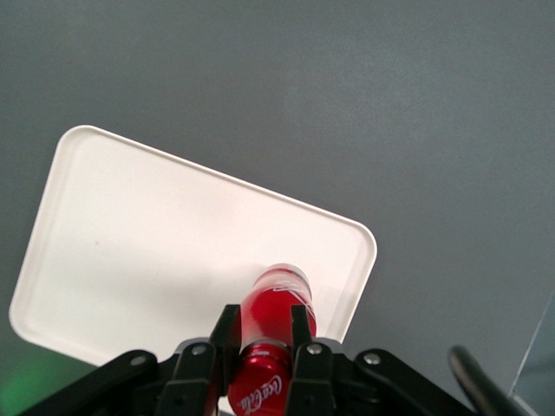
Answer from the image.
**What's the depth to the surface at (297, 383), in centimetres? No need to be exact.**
roughly 8 centimetres

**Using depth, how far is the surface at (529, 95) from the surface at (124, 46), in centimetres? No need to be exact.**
roughly 45 centimetres

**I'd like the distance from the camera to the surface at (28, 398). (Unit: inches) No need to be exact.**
roughly 16 inches

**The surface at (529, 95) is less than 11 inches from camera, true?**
no

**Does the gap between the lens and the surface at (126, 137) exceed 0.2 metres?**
yes

